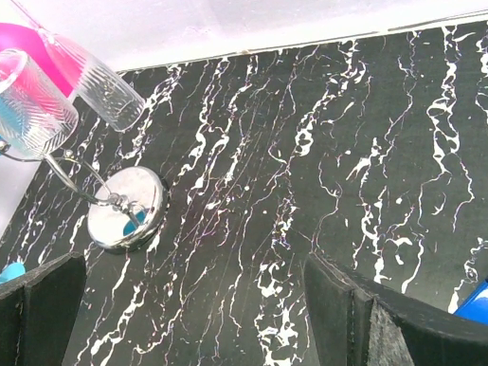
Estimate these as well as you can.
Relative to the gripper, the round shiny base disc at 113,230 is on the left.
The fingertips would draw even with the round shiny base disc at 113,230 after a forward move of 0.262 meters.
